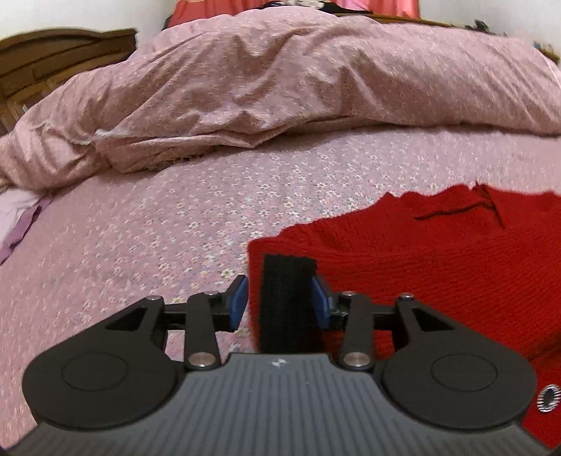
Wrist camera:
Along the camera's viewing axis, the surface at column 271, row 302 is 14.7 centimeters out.
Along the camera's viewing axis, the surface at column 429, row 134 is 38.3 centimeters out.
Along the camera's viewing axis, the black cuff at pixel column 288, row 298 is 14.9 centimeters out.
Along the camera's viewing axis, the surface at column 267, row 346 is 13.4 centimeters out.
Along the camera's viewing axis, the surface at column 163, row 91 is 36.1 centimeters out.
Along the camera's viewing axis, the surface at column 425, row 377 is 4.8 centimeters out.
